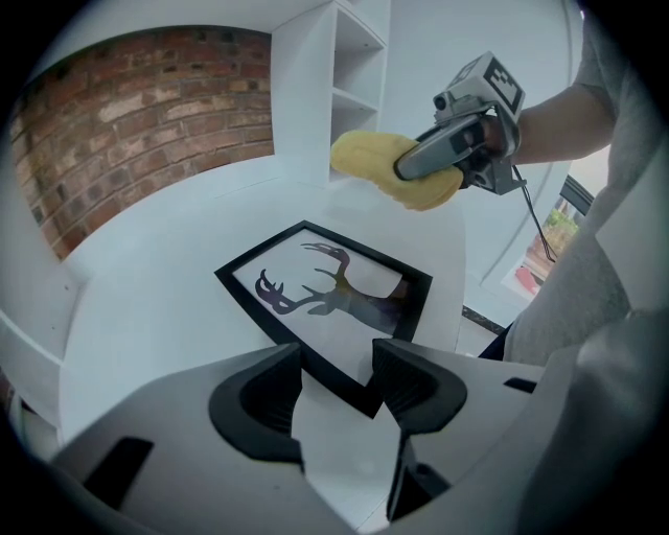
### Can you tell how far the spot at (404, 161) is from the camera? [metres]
About 0.128 m.

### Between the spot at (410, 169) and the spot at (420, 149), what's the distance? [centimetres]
That's roughly 2.2 cm.

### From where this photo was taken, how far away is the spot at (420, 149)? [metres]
Approximately 0.117 m.

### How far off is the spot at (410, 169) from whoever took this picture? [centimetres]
The spot at (410, 169) sits about 13.0 cm away.

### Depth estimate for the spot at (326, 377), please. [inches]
It's roughly 3.8 in from the lens.

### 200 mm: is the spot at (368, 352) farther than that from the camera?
no

